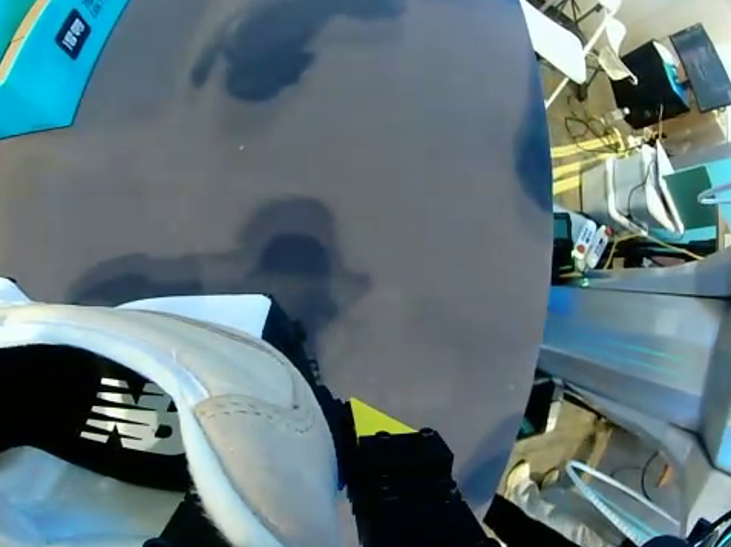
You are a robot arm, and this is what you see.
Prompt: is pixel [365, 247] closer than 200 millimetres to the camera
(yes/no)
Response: No.

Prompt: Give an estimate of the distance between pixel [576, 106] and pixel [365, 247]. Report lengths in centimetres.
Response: About 189.2 centimetres, straight-line.

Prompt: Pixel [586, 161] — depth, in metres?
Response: About 1.395 metres.

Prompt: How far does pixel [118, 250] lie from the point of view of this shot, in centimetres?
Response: 27.0 centimetres, roughly.

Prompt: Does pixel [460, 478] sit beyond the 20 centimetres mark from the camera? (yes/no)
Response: Yes.

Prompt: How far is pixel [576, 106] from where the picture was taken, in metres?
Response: Approximately 1.398 metres.

